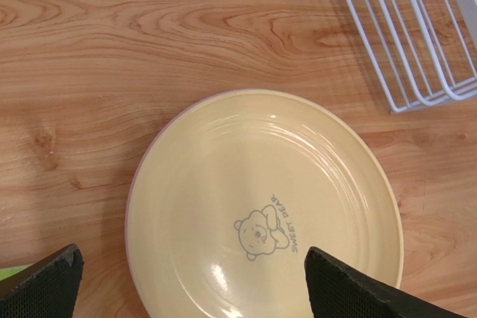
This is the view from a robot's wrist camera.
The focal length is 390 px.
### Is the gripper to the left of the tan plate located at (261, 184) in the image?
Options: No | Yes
Yes

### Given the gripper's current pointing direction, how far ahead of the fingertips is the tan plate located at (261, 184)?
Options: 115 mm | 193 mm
115 mm

